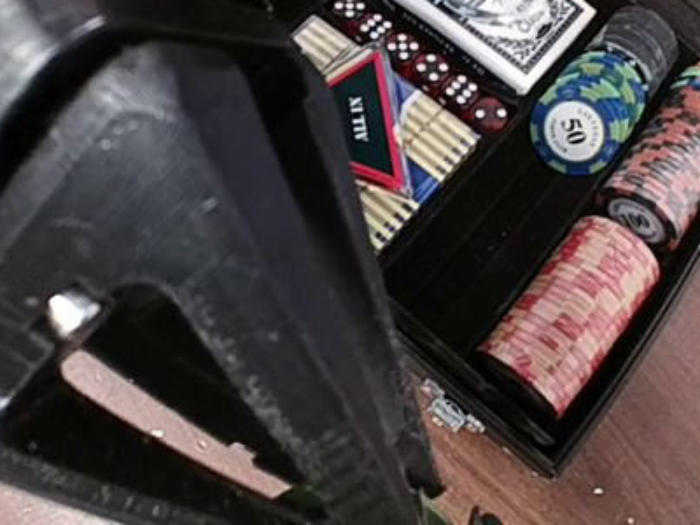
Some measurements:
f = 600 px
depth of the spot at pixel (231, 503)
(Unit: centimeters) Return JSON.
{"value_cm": 8}

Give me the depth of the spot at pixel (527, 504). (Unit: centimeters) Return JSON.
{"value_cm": 22}

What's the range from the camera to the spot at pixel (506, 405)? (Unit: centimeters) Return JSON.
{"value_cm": 20}

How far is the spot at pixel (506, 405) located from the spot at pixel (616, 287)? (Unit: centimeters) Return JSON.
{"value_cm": 6}

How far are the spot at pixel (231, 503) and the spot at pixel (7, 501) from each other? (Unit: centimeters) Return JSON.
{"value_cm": 20}

